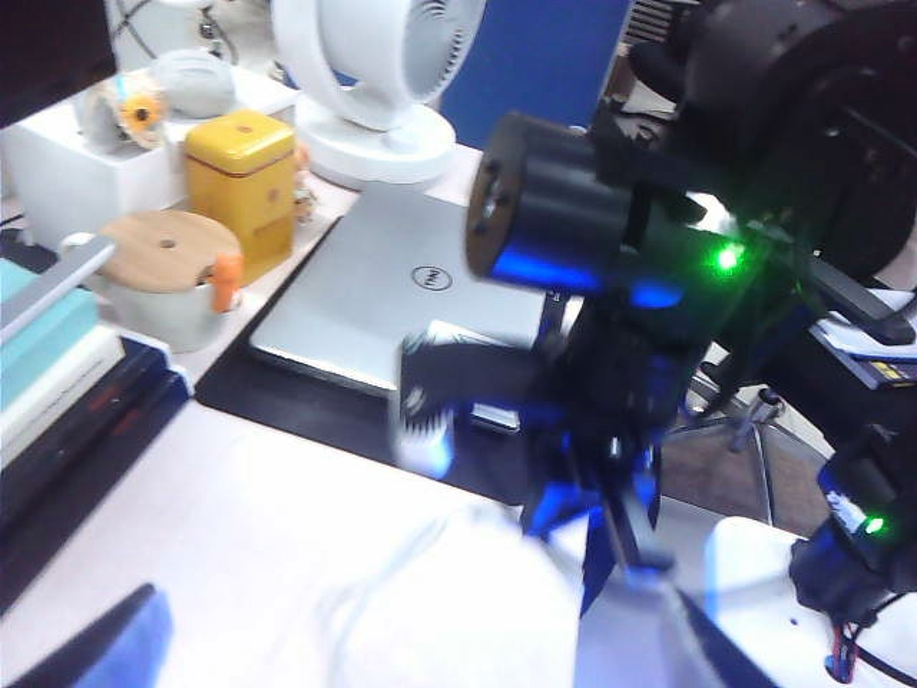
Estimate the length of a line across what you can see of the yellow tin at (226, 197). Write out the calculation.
Physical size: about 8.8 cm
Endpoints: (189, 197), (293, 197)
Size in the image = 293 - 189 = 104 px
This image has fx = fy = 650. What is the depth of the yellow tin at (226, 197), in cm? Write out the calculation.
Distance = focal length * physical size / size in the image = 650 * 8.8 / 104 = 55.0 cm
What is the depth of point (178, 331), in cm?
50.5
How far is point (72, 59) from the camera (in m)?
0.428
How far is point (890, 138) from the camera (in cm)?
19.1
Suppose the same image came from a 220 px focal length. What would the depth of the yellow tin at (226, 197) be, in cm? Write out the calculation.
Distance = focal length * physical size / size in the image = 220 * 8.8 / 104 = 18.6 cm
